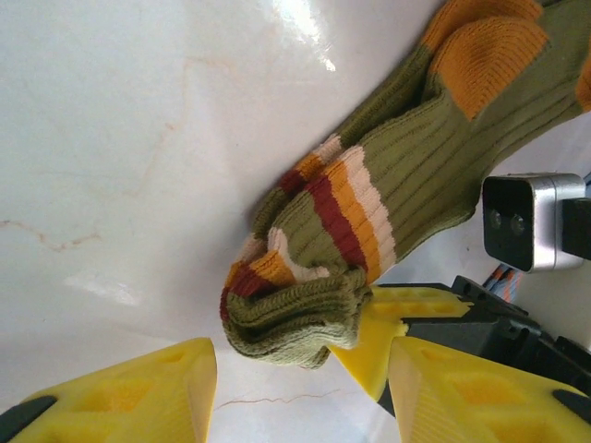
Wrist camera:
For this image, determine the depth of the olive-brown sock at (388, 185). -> 15.1 cm.
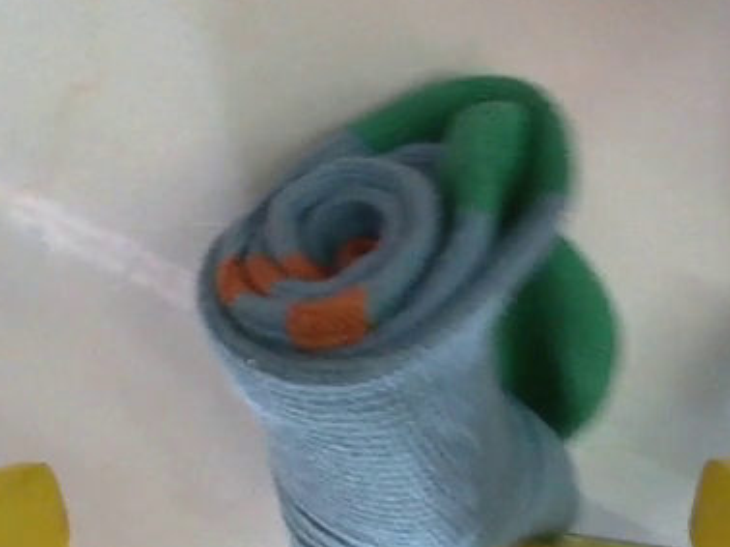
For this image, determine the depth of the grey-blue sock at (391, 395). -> 11.0 cm.
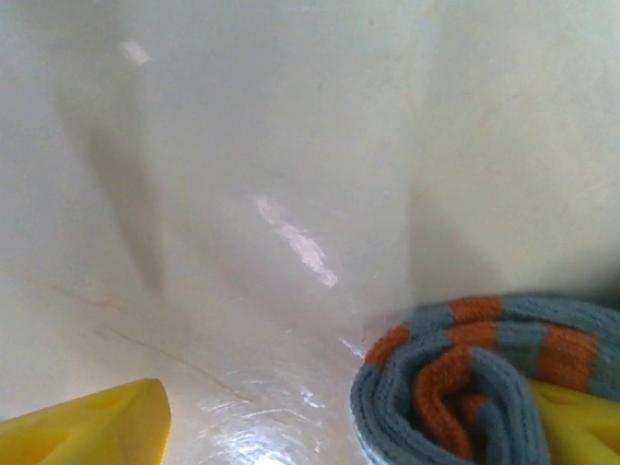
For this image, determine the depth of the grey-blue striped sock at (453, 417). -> 7.6 cm.
